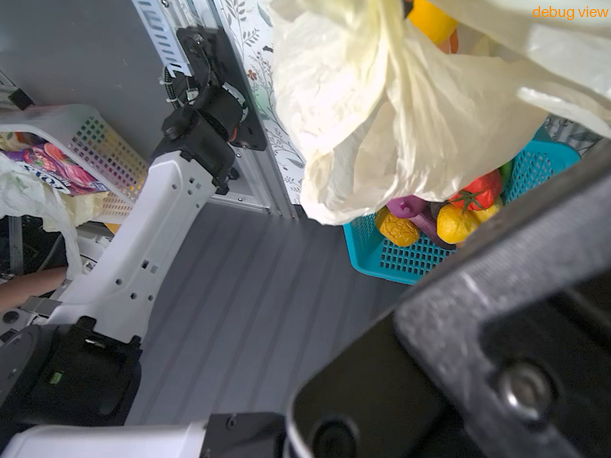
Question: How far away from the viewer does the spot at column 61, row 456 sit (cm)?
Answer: about 24.4 cm

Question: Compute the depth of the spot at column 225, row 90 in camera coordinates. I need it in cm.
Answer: about 49.3 cm

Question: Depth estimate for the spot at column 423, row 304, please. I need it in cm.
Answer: about 6.0 cm

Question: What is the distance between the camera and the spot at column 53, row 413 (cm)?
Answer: about 29.8 cm

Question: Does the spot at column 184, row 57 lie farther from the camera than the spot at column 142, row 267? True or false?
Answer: true

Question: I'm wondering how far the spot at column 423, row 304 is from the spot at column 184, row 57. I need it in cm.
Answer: about 53.8 cm

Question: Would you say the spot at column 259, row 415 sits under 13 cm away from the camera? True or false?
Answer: false

